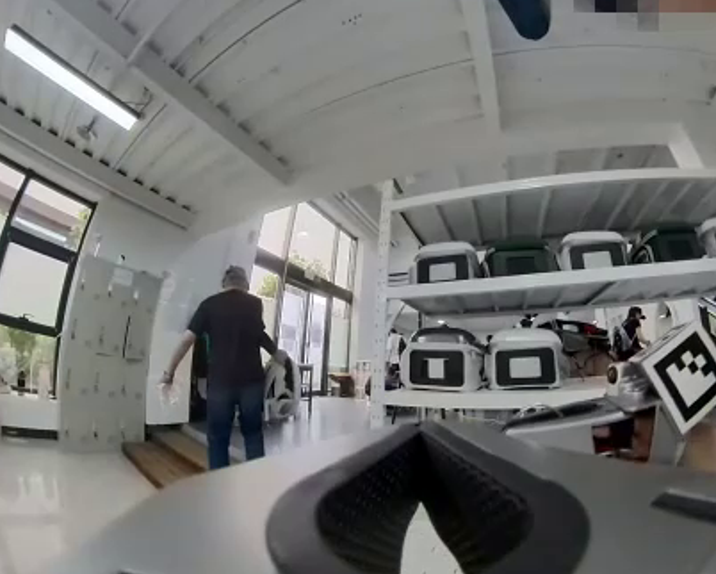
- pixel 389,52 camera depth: 129.0 cm
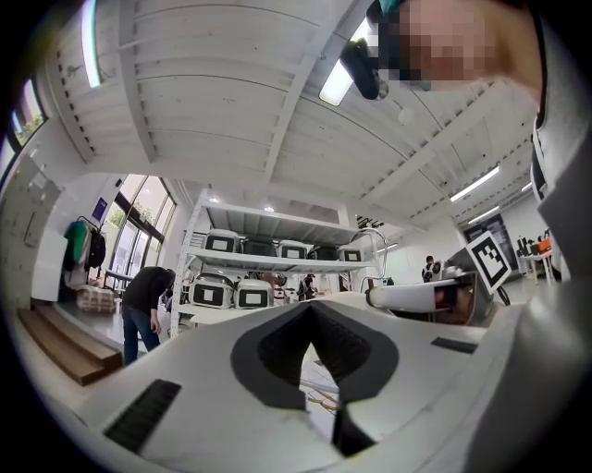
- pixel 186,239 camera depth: 84.3 cm
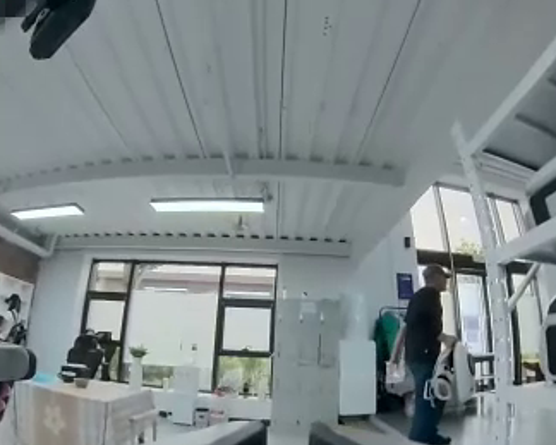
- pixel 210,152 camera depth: 233.9 cm
